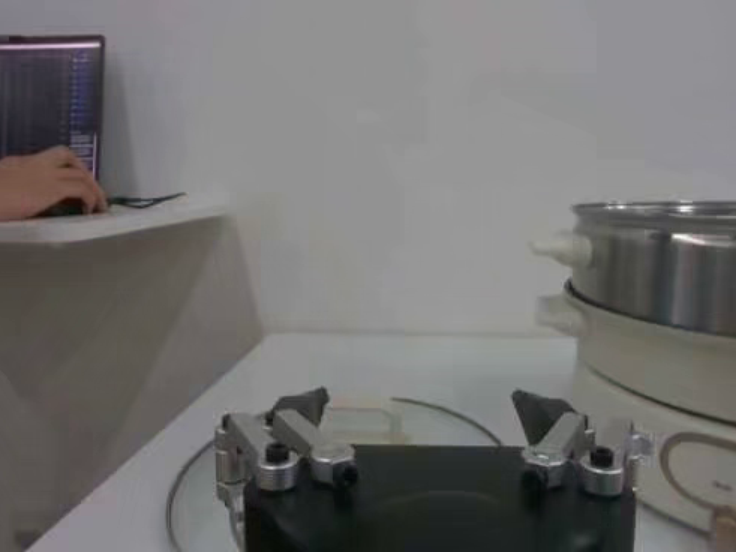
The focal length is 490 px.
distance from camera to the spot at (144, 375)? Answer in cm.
Roughly 88.8 centimeters

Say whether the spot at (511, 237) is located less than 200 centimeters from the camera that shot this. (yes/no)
Yes

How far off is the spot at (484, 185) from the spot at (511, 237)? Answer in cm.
Roughly 8.8 centimeters

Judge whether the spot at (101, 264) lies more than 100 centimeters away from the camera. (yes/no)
No

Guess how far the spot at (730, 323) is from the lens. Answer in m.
Roughly 0.280 meters

